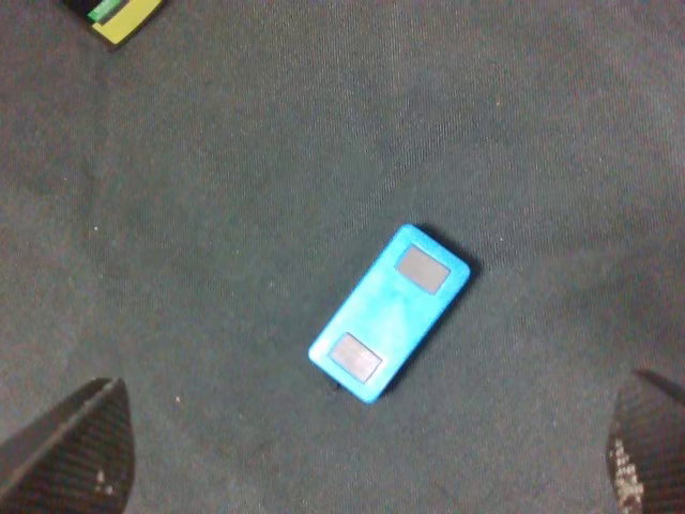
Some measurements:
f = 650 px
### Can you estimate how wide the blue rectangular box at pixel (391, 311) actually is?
5.5 cm

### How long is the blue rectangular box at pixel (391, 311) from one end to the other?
It comes to about 11.2 cm.

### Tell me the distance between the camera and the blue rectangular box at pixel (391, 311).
The blue rectangular box at pixel (391, 311) sits about 41.4 cm away.

